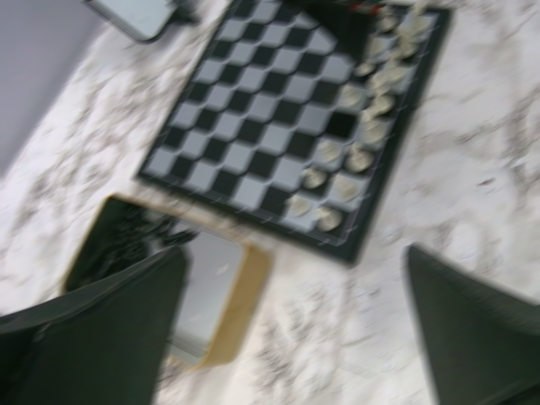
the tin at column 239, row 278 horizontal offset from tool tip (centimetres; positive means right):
-6
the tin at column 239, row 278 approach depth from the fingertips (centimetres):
7
